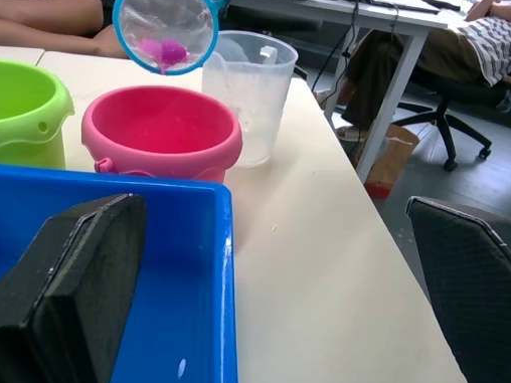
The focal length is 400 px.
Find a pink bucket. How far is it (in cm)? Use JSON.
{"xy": [159, 132], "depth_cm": 34.0}
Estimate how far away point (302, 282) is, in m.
0.318
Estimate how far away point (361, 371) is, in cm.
26.2
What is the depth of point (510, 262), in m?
0.064
